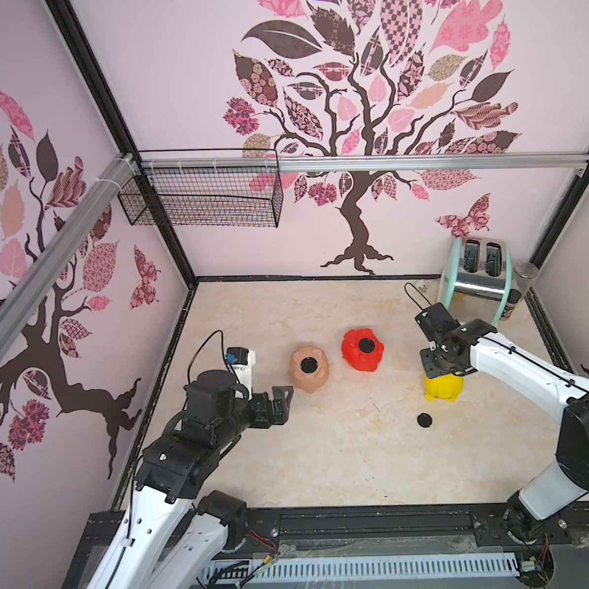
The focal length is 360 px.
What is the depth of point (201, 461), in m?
0.477
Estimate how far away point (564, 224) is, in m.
1.084
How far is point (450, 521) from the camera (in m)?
0.778
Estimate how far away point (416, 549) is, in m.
0.736
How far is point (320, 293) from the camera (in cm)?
121.1
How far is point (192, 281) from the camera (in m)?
1.233
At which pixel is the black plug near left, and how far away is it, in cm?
(308, 365), 91.1 cm
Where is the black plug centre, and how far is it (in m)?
(366, 345), 0.952 m
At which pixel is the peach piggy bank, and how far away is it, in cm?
(306, 381), 91.1 cm
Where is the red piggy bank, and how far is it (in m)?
(351, 352), 0.939 m
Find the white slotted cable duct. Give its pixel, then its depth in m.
(439, 565), 0.715 m
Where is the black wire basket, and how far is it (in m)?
(243, 186), 0.960 m
